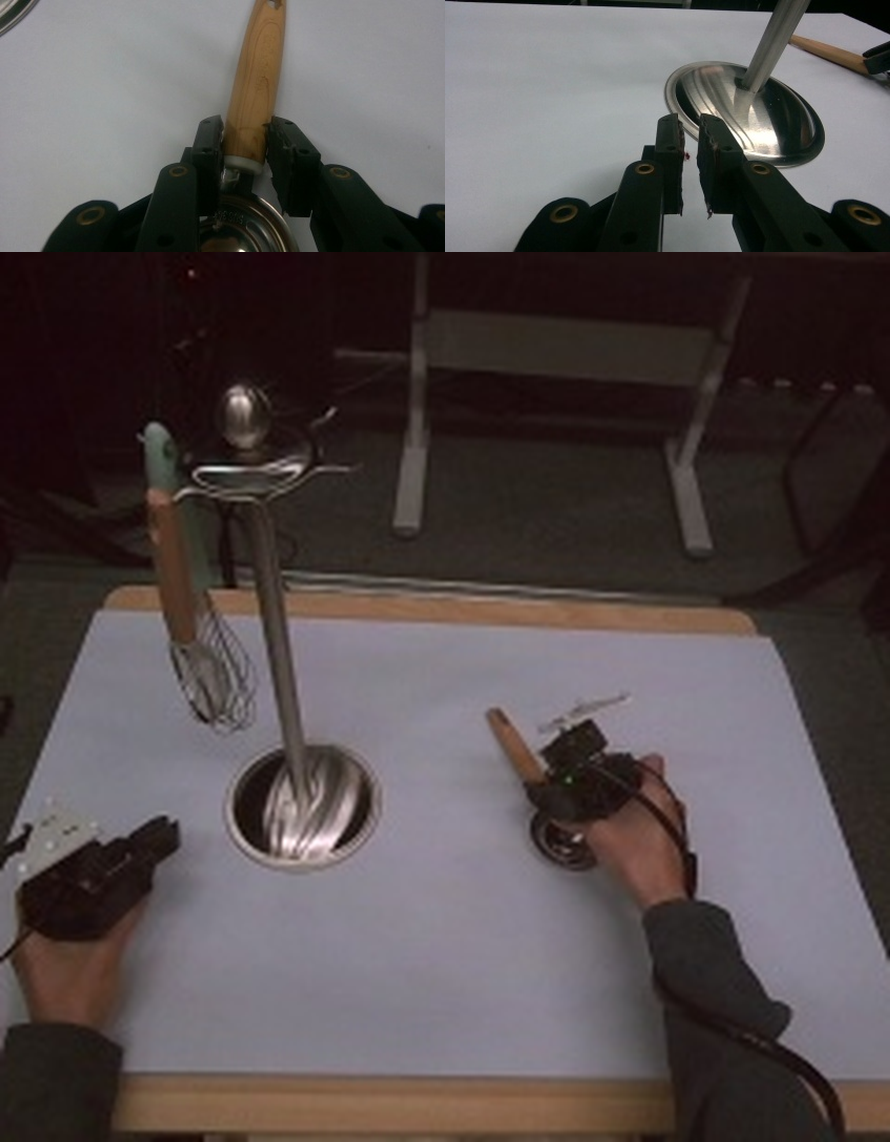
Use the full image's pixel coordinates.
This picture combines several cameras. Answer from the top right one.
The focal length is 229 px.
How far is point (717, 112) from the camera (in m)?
0.192
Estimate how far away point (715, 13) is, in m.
0.409
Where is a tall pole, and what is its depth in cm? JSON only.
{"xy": [773, 43], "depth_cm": 17.0}
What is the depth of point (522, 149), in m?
0.141
